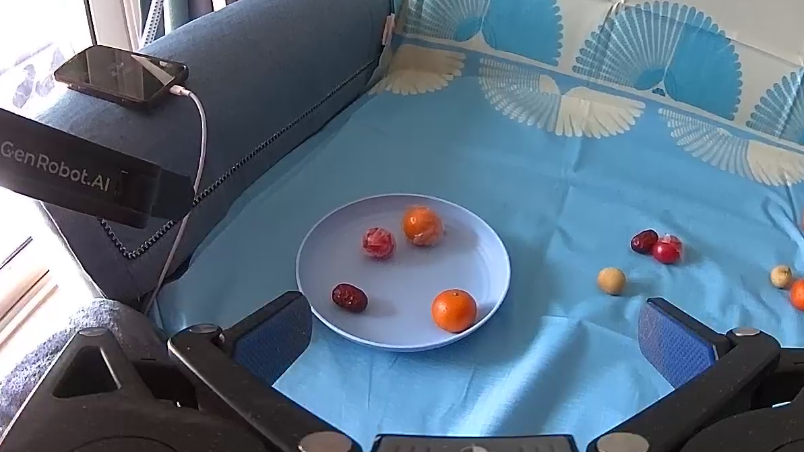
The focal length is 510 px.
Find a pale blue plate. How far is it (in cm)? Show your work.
Position in the image: (480, 269)
Edge pixels: (295, 273), (510, 273)
Apparent span = 510 − 295 = 215 px
Actual span ≈ 20.1 cm
Depth = focal length × actual span / apparent span = 510 × 20.1 / 215 = 47.7 cm
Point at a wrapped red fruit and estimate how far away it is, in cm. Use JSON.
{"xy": [379, 243], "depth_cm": 47.9}
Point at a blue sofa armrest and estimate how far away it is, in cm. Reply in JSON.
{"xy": [265, 60], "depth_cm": 56.5}
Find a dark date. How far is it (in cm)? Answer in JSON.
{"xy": [349, 297], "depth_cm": 42.8}
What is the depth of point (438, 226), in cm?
50.8
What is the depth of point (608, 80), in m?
0.790
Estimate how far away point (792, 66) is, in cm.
68.5
